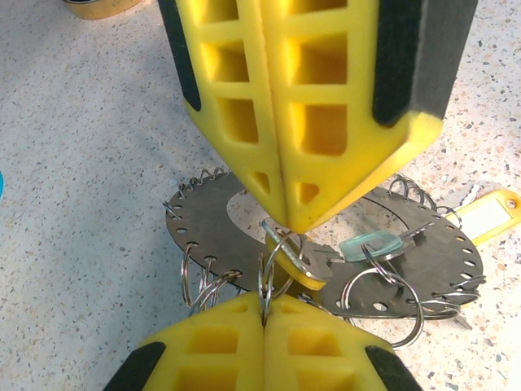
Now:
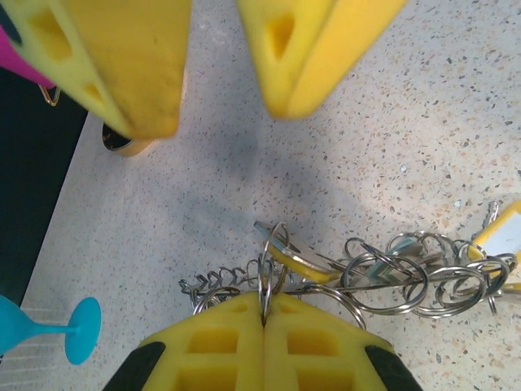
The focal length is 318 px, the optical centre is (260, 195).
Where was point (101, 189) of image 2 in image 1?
[35, 45]
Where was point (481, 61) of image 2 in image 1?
[508, 55]
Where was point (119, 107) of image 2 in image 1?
moved
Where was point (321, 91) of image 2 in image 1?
moved
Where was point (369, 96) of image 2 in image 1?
hidden
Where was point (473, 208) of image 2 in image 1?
[456, 186]
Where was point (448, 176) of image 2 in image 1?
[444, 150]
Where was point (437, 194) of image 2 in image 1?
[428, 164]
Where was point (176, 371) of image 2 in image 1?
on the gripper
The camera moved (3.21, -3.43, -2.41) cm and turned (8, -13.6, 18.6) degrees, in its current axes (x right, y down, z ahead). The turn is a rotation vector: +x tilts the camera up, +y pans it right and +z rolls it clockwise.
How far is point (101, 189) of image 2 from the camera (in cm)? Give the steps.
In image 1: (35, 45)
Lens distortion: small
With the camera's turn undone = (35, 45) rotated by (-8, 13.6, -18.6) degrees = (116, 165)
Parallax in y = 165 - 189 = -24 px
Pixels from centre = 165 - 195 = -30 px
Depth = (focal length × move down - pixels from centre × move ahead) / parallax = (318 × (-3.43) - (-30) × (-2.41)) / (-24) = (-1090.74 - 72.3) / (-24) = -1163.04 / (-24) = 48.5 cm
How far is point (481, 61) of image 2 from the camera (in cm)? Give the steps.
In image 1: (508, 55)
Lens distortion: small
With the camera's turn undone = (508, 55) rotated by (-8, 13.6, -18.6) degrees = (564, -13)
Parallax in x = 564 - 481 = 83 px
Pixels from centre = 564 - 260 = 304 px
Depth = (focal length × move right - pixels from centre × move ahead) / parallax = (318 × 3.21 - 304 × (-2.41)) / 83 = (1020.78 - (-732.64)) / 83 = 1753.42 / 83 = 21.1 cm
